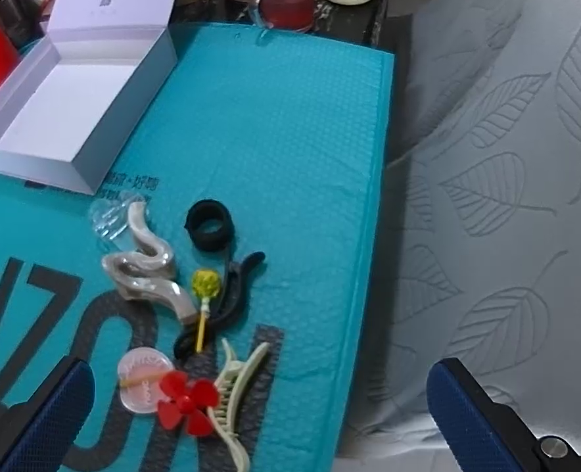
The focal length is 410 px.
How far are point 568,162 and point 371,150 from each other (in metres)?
0.198

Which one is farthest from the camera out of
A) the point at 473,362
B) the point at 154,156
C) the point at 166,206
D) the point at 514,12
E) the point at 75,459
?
the point at 514,12

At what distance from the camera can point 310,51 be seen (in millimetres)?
472

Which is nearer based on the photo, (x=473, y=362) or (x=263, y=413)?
(x=263, y=413)

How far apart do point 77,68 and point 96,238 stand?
0.311 m

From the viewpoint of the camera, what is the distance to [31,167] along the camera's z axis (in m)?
0.384

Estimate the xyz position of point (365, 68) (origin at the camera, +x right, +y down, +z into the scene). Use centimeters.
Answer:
(9.2, -19.9, 45.0)

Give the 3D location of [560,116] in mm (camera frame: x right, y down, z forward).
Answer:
(256, -111, 307)

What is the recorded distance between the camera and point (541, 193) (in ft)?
1.048

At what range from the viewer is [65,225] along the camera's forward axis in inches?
15.12

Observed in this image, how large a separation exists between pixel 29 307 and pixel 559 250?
1.619 ft

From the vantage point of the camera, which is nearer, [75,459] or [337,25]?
[75,459]

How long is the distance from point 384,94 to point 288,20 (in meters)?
0.181

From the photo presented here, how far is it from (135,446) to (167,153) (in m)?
0.297

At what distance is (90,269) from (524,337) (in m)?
0.400

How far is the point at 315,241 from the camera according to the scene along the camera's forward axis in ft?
1.184

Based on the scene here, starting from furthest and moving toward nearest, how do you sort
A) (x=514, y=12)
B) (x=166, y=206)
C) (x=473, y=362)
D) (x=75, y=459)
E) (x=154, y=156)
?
(x=514, y=12)
(x=154, y=156)
(x=166, y=206)
(x=473, y=362)
(x=75, y=459)

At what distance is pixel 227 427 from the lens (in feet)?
0.899

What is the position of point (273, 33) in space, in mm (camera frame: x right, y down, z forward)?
(-20, -269, 493)

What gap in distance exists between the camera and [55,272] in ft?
1.178

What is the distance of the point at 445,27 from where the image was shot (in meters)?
0.698

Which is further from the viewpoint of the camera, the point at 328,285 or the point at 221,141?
the point at 221,141

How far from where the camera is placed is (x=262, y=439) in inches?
11.10
